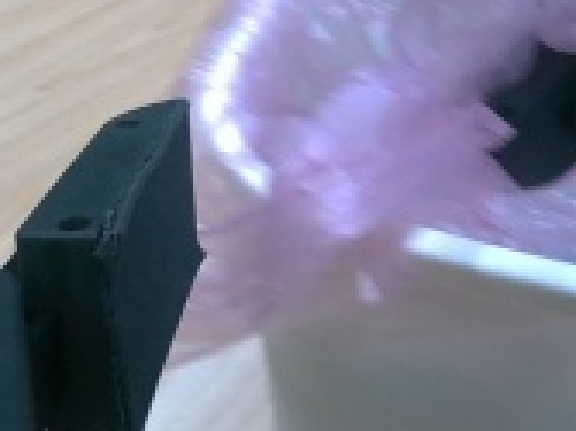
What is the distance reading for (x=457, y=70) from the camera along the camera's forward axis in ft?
0.462

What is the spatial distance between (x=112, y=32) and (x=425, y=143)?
0.324m

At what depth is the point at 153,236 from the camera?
0.288ft

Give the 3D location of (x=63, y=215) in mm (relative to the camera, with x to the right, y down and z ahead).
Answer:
(-23, 0, 79)

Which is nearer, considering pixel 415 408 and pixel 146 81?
pixel 415 408

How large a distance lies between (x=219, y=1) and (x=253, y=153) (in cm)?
33.0

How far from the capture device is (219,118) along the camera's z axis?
0.466 feet

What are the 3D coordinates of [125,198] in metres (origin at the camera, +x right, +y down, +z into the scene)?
(-0.017, -0.002, 0.082)

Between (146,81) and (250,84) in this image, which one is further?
(146,81)

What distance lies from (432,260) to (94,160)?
0.070 m

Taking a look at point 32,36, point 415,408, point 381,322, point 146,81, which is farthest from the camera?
point 32,36

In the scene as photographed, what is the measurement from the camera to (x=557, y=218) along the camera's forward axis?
147 mm

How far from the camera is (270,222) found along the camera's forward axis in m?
0.139

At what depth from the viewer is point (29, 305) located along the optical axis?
0.078m

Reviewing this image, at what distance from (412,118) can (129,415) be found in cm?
8.2

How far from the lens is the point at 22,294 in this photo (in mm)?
76

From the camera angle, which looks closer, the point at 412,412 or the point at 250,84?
the point at 250,84

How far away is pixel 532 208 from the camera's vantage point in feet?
0.485

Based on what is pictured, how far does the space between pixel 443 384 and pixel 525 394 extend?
1.8 centimetres

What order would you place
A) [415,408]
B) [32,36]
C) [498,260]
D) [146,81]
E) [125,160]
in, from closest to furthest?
[125,160] → [498,260] → [415,408] → [146,81] → [32,36]

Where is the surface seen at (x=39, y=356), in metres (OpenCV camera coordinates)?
(-0.024, 0.014, 0.076)

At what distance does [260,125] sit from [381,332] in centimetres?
5.4

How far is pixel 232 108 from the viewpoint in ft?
0.478
